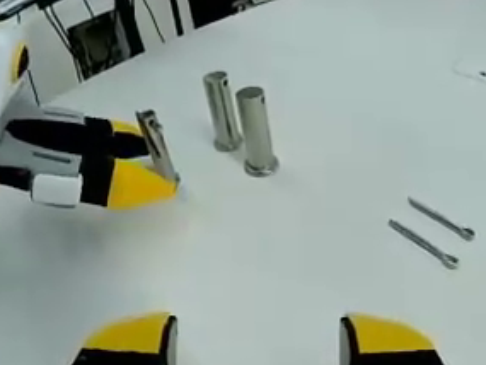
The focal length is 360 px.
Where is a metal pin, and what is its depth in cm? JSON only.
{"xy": [225, 127], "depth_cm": 29.4}
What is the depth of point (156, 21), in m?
1.951
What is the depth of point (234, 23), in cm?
62.9
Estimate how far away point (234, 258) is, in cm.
21.3
